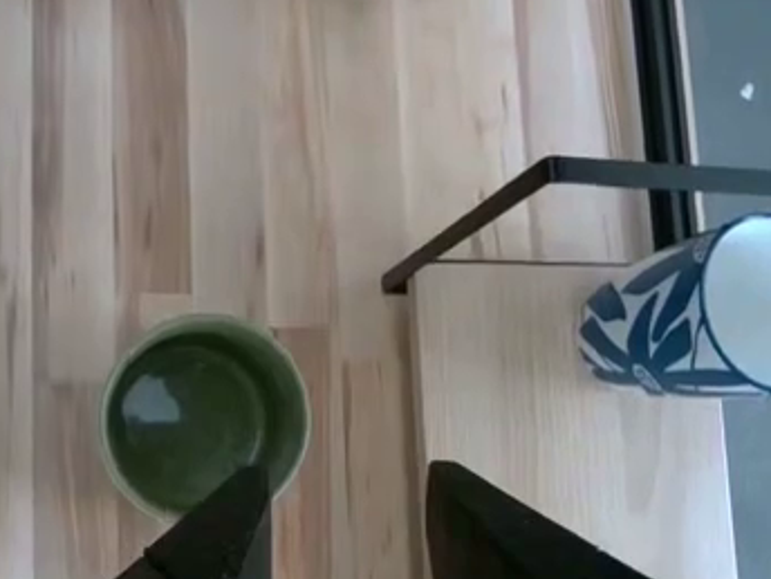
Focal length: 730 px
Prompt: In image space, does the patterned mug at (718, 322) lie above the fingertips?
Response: Yep.

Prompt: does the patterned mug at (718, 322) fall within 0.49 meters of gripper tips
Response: Yep.

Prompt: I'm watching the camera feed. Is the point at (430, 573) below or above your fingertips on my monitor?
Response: Below.

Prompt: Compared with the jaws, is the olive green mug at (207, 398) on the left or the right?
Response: Left.

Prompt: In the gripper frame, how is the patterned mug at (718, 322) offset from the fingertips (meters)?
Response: 0.179 meters right, 0.035 meters down, 0.209 meters forward.

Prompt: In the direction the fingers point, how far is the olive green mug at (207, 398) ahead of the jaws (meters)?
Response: 0.280 meters.

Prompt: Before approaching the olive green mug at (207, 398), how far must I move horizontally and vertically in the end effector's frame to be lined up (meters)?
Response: 0.055 meters left, 0.101 meters down.

